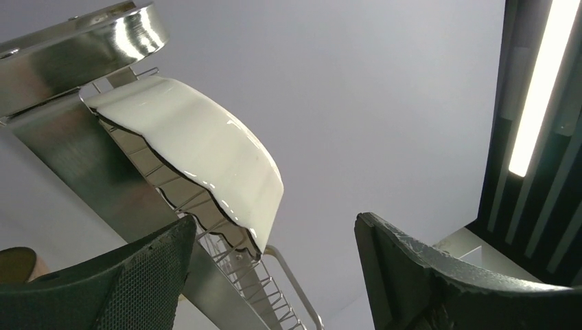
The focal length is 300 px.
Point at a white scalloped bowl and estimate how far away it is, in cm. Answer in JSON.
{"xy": [191, 147], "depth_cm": 13.9}
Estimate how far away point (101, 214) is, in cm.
15.3
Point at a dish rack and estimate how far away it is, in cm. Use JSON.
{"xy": [231, 287], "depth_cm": 22.4}
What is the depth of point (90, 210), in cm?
53.2
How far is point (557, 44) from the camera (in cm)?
146.0
